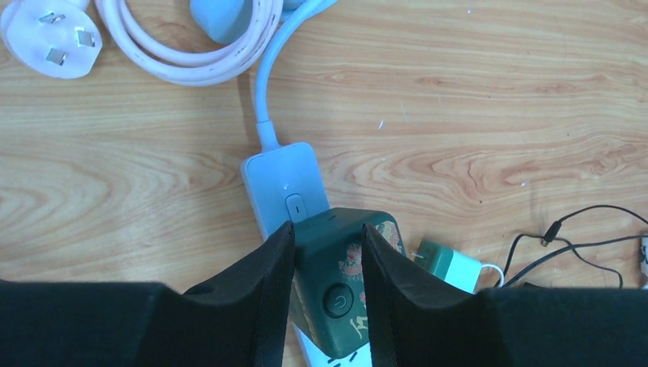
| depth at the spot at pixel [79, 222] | 18.4 cm |
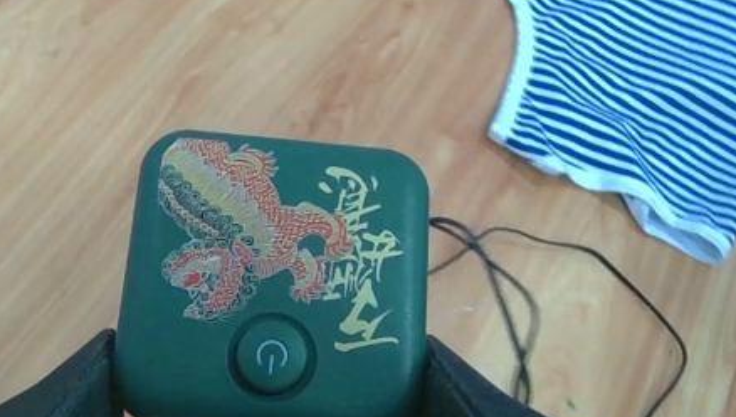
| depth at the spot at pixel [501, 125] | 49.1 cm |
